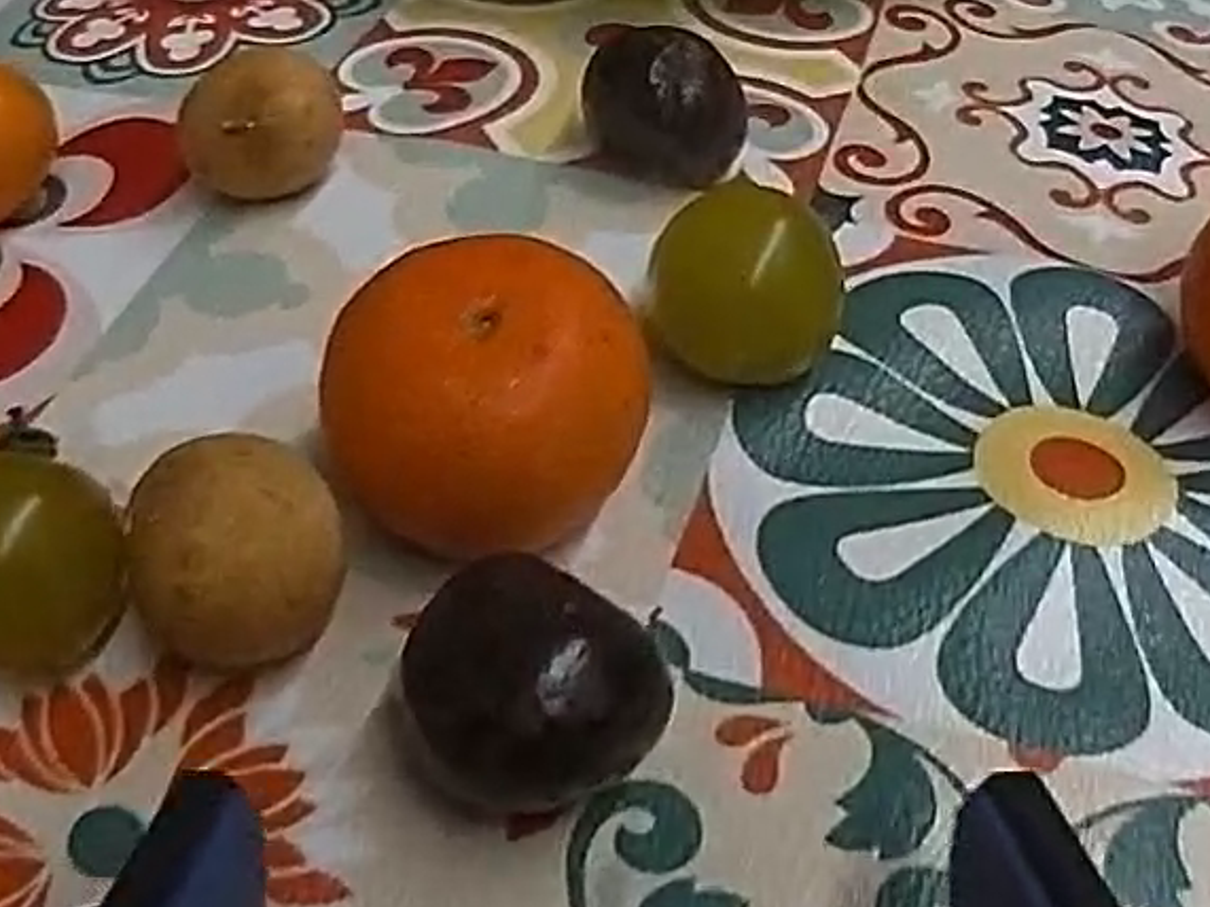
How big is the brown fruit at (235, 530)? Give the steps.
Actual span ≈ 2.8 cm
Edge pixels: (235, 433), (235, 670)
Span in the image = 670 − 433 = 237 px
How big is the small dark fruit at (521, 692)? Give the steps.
Actual span ≈ 2.8 cm
Edge pixels: (417, 622), (632, 766)
Span in the image = √((632 − 417)² + (766 − 622)²) = 259 px
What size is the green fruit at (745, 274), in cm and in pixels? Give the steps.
Actual span ≈ 2.9 cm
Edge pixels: (745, 181), (745, 384)
Span in the image = 384 − 181 = 203 px
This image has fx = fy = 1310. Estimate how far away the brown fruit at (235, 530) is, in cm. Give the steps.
Depth = focal length × actual span / span in the image = 1310 × 2.8 / 237 = 15.5 cm
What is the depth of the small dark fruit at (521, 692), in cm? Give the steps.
Depth = focal length × actual span / span in the image = 1310 × 2.8 / 259 = 14.2 cm
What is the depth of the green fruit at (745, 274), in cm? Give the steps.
Depth = focal length × actual span / span in the image = 1310 × 2.9 / 203 = 18.7 cm
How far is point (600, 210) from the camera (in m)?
0.219
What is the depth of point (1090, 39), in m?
0.261
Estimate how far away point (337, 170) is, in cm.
22.8
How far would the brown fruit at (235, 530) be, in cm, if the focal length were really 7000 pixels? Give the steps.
Depth = focal length × actual span / span in the image = 7000 × 2.8 / 237 = 82.7 cm
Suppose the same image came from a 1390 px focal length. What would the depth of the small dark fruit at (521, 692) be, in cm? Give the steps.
Depth = focal length × actual span / span in the image = 1390 × 2.8 / 259 = 15.0 cm
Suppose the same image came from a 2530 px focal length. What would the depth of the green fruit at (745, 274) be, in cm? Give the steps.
Depth = focal length × actual span / span in the image = 2530 × 2.9 / 203 = 36.1 cm
